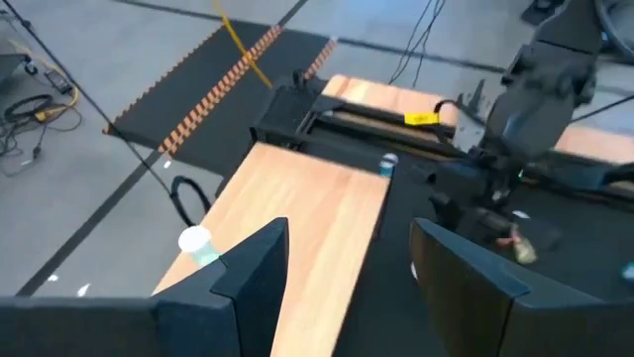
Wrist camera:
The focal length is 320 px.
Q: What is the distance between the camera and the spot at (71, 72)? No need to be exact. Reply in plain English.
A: Depth: 2.4 metres.
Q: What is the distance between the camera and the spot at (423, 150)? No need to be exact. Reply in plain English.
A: Depth: 0.6 metres.
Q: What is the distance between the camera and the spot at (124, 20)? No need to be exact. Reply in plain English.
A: Depth: 2.8 metres.
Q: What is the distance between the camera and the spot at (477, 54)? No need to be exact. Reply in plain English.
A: Depth: 2.3 metres.
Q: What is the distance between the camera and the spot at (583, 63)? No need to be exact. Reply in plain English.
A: Depth: 0.3 metres.
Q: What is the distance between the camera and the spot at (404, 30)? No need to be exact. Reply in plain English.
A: Depth: 2.5 metres.
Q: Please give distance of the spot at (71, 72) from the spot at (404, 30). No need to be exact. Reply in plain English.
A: Roughly 2.5 metres in a straight line.
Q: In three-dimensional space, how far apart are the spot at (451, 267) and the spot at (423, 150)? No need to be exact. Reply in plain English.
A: Approximately 0.6 metres.
